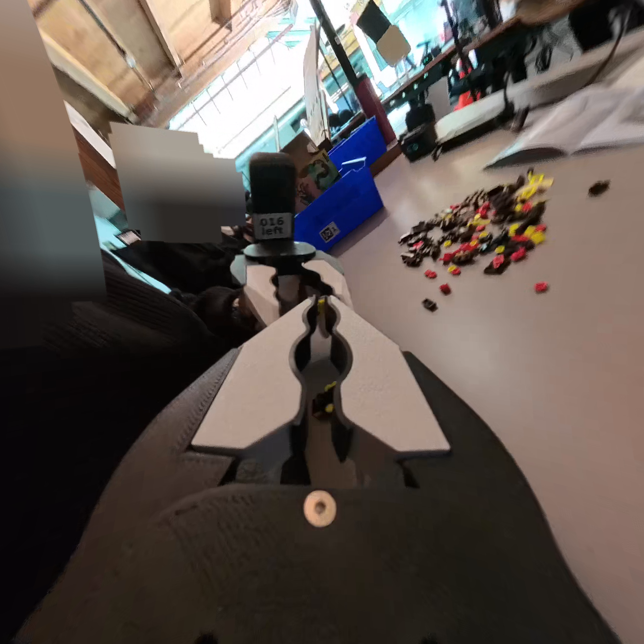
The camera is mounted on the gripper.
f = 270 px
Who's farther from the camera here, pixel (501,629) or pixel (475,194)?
pixel (475,194)
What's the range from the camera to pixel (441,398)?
about 7.7cm
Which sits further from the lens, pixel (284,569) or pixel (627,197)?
pixel (627,197)
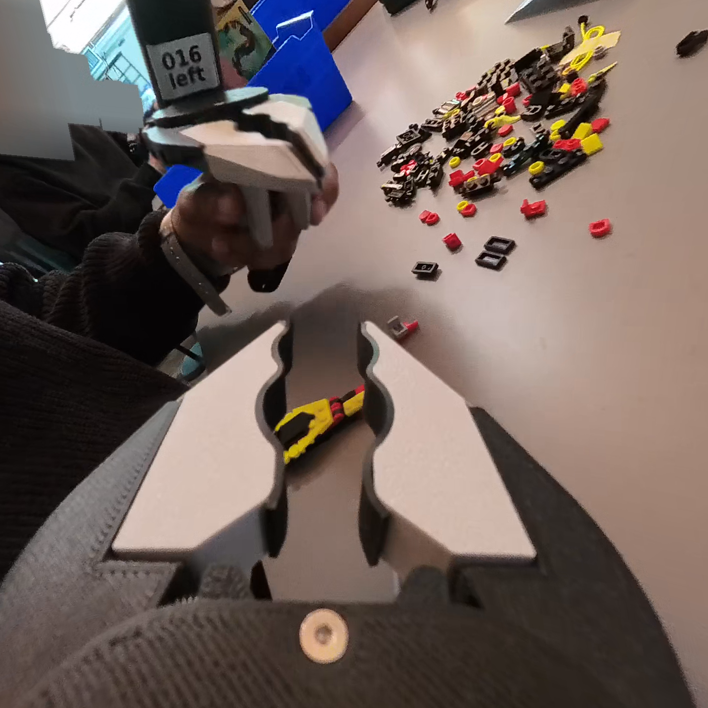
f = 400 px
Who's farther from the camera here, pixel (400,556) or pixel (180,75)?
pixel (180,75)
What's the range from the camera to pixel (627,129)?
about 22.9cm
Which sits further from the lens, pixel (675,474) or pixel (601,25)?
pixel (601,25)
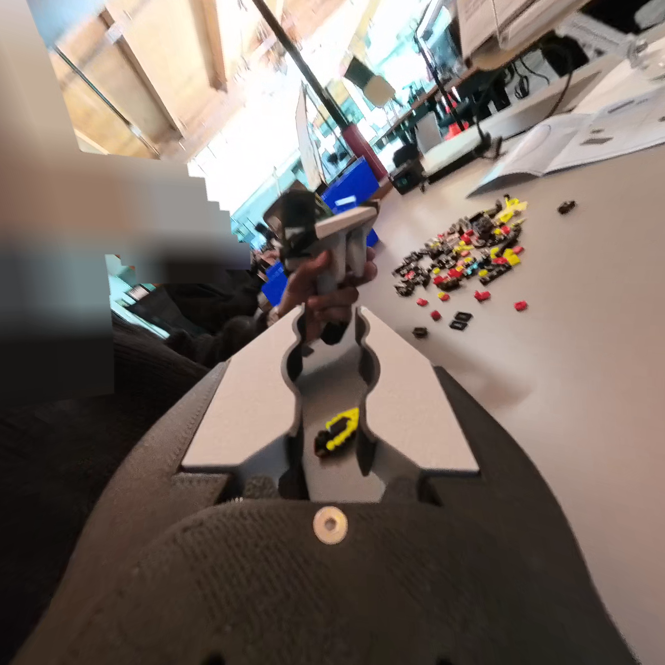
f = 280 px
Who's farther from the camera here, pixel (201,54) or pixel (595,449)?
pixel (201,54)
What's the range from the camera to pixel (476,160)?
about 54.6cm
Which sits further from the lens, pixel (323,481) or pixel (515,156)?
pixel (515,156)
